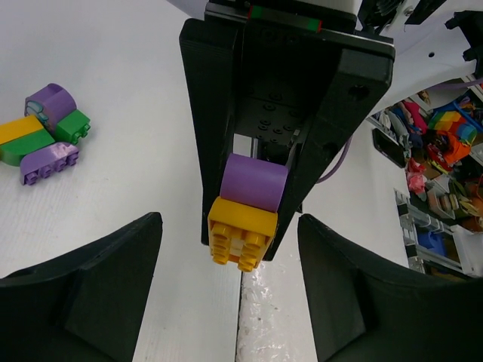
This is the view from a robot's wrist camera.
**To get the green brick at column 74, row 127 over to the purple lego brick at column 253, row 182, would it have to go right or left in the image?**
Right

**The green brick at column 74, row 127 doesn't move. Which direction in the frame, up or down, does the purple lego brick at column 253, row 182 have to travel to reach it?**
Up

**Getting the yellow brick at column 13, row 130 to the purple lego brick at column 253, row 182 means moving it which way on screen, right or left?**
Right

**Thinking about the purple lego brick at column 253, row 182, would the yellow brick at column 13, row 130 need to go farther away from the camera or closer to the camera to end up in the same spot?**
Closer

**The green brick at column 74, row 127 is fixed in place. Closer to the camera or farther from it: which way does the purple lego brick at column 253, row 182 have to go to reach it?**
Farther

